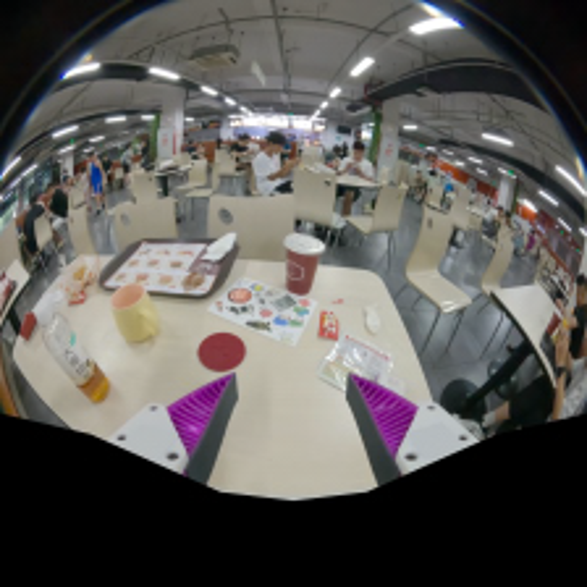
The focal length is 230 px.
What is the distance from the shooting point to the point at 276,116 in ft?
19.615

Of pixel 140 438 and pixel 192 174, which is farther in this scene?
pixel 192 174

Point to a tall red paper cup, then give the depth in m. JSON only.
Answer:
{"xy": [305, 263], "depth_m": 0.501}

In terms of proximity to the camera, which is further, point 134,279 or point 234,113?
point 234,113

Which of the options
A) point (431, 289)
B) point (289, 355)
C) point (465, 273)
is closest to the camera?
point (289, 355)

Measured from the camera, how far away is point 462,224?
271.7 cm

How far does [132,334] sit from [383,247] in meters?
3.028

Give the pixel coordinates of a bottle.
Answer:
(85, 365)

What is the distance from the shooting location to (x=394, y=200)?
173.3 cm

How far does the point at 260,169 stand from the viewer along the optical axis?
233.4cm

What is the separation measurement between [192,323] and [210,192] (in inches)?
104.92

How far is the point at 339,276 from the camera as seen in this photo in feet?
2.133

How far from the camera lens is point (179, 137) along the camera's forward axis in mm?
4957

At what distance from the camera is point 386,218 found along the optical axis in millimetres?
1813

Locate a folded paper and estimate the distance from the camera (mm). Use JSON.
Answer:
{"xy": [355, 362], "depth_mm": 411}

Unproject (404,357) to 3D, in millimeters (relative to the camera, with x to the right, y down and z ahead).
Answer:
(235, 137, 431)

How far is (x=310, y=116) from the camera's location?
5.866 meters

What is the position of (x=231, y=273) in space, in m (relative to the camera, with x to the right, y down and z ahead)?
(-0.168, -0.051, 0.606)

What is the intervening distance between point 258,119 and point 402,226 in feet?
19.821

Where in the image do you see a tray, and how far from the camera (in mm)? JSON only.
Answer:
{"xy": [166, 265], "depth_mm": 592}

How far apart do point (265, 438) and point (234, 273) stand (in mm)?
435
